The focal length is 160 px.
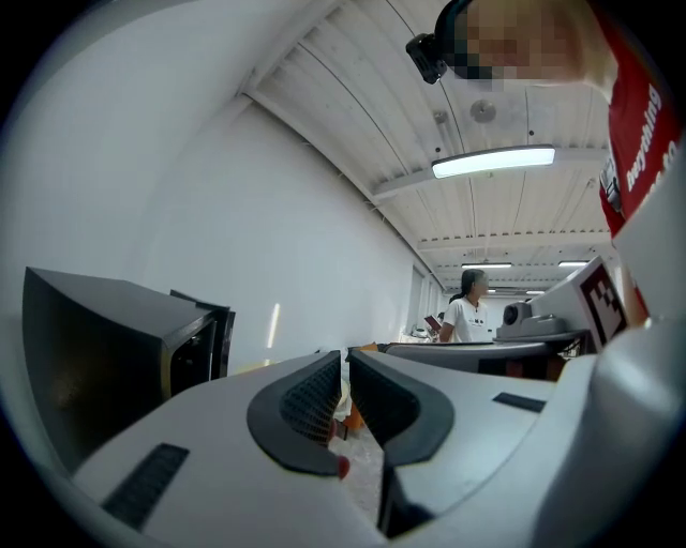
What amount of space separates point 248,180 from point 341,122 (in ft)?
3.577

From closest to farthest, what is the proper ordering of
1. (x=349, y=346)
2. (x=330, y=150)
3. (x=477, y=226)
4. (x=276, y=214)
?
1. (x=276, y=214)
2. (x=330, y=150)
3. (x=349, y=346)
4. (x=477, y=226)

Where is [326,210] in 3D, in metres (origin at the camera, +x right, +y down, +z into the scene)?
(-0.211, -0.685, 1.687)

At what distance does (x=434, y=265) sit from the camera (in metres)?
4.179

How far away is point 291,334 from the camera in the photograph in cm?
136.2

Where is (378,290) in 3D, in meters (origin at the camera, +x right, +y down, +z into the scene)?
(0.504, 0.269, 2.427)

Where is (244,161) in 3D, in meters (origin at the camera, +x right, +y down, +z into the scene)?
(-0.805, -0.897, 1.016)

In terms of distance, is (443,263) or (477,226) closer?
(477,226)

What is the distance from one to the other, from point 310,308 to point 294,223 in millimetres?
824

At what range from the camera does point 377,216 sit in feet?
8.016

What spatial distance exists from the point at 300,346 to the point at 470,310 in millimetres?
1456

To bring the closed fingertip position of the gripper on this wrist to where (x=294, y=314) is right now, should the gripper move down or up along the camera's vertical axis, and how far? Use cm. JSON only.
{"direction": "down", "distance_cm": 31.7}

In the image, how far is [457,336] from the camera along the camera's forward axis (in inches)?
38.71

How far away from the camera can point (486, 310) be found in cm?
101.5

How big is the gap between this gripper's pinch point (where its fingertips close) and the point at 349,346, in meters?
2.022

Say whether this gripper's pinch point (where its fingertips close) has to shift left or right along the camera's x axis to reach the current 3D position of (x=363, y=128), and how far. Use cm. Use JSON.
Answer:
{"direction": "right", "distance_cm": 17.6}

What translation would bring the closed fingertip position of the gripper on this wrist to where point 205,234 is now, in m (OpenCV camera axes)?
(-0.939, -0.307, 0.751)

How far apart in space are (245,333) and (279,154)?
1572mm

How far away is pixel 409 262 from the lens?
3357mm

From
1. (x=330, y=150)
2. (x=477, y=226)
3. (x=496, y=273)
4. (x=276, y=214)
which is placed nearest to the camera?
(x=276, y=214)

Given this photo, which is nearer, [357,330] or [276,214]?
[276,214]

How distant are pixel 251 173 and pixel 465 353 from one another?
154.4 centimetres

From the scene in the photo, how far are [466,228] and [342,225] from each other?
232.8 centimetres

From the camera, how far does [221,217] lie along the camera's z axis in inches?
36.84

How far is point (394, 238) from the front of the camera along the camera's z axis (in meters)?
2.846

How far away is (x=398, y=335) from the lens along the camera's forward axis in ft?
9.724

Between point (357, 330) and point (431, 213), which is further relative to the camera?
point (431, 213)
